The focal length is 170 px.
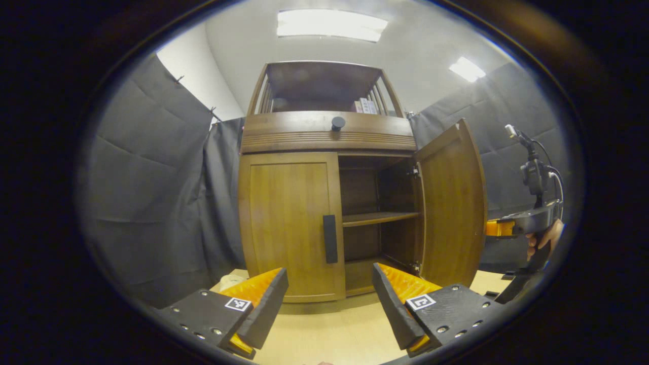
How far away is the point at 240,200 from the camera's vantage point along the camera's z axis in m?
0.35
